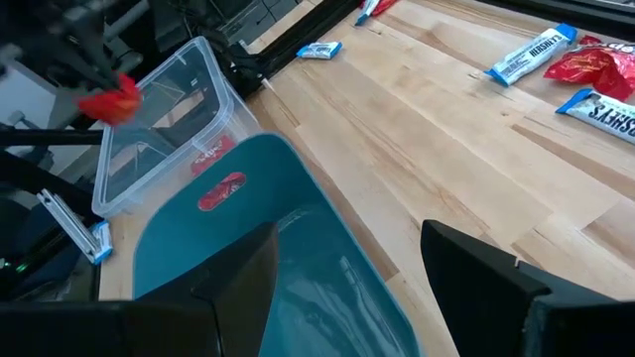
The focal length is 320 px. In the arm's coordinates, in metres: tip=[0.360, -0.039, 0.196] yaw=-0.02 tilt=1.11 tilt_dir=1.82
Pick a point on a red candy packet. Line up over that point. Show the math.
Red candy packet: at (111, 107)
Going straight down, the gripper lands at: (463, 348)
Gap right in the image ≈ -0.266 m
Gap up in the image ≈ 0.220 m
Image right, in the arm's axes = (cos(yaw), sin(yaw)) = (cos(-0.02), sin(-0.02)) = (1.000, -0.020)
Image up, in the arm's axes = (-sin(yaw), cos(yaw)) = (0.020, 1.000)
Move = gap right · image right + gap up · image up = -0.266 · (1.000, -0.020) + 0.220 · (0.020, 1.000) = (-0.262, 0.225) m
Target = tip + move = (0.360, -0.039) + (-0.262, 0.225) = (0.098, 0.186) m
Distance to move = √((-0.262)² + 0.225²) = 0.345 m
Lined up to begin with (within 0.02 m)? 0.345 ≥ 0.02, so no
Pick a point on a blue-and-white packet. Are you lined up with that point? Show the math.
Blue-and-white packet: at (552, 41)
Going straight down, the gripper lands at: (463, 348)
Gap right in the image ≈ 0.168 m
Gap up in the image ≈ 0.272 m
Image right, in the arm's axes = (cos(yaw), sin(yaw)) = (cos(-0.02), sin(-0.02)) = (1.000, -0.020)
Image up, in the arm's axes = (-sin(yaw), cos(yaw)) = (0.020, 1.000)
Move = gap right · image right + gap up · image up = 0.168 · (1.000, -0.020) + 0.272 · (0.020, 1.000) = (0.173, 0.269) m
Target = tip + move = (0.360, -0.039) + (0.173, 0.269) = (0.533, 0.230) m
Distance to move = √(0.173² + 0.269²) = 0.320 m
Lined up (within 0.02 m)? 0.320 ≥ 0.02, so no
